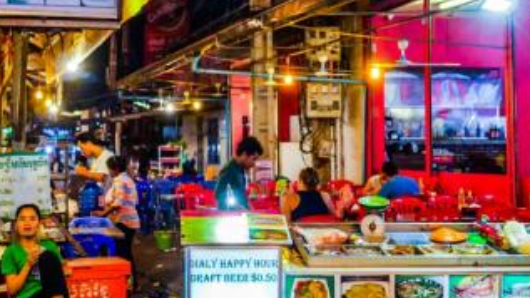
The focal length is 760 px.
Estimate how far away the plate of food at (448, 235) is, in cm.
576.6
